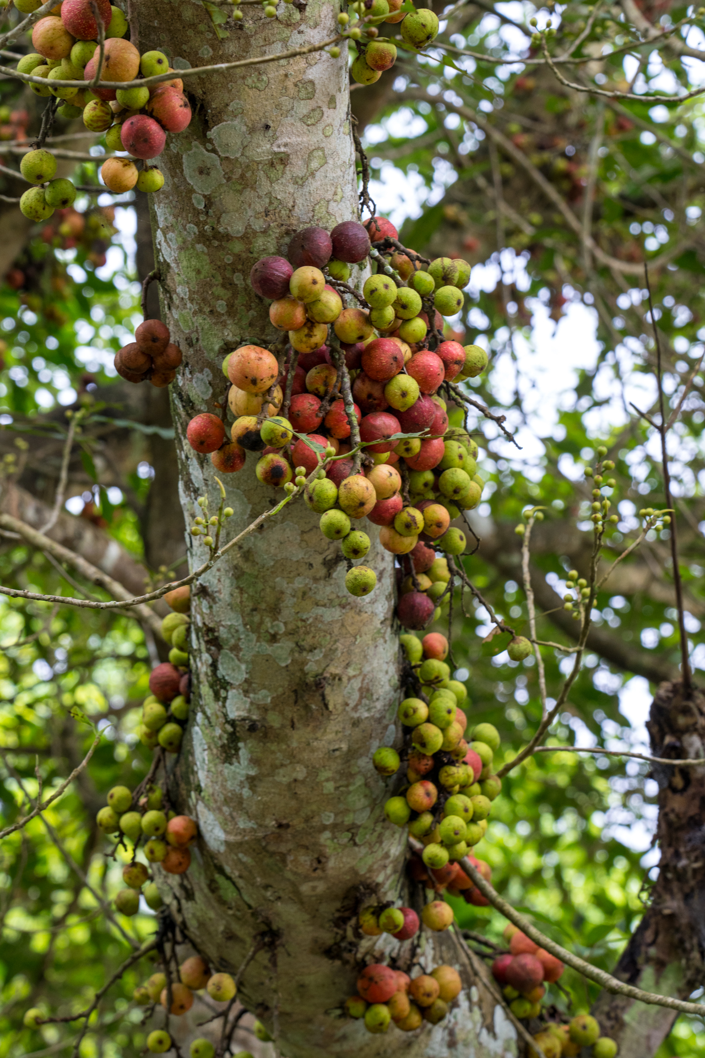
Question: Tell me how far into the scene the hanging fruit bunch at (355, 395) sits, measured from the camera. (Unit: cm)
Answer: 92.5

Question: Tell me the distance between the camera and the thin twig at (669, 500). (Unit: cm)
Answer: 114.1

Question: Please compute the straight-line distance between the hanging fruit bunch at (355, 395) and the point at (287, 210). (Unit: cm)
Answer: 15.1

Question: I need to know if the point at (269, 110) is closer than 40 cm to the camera. Return a boolean.
Answer: False

Question: What's the 3D distance the point at (390, 729) to the thin twig at (669, 500) in cm?
Answer: 35.8

Question: Quick one: depth of the point at (390, 729) in cm?
Answer: 105.1

Question: Estimate depth: the point at (188, 854). (Unit: cm)
Answer: 112.4

Question: i need the depth for the point at (287, 210)
(Unit: cm)
Answer: 88.1

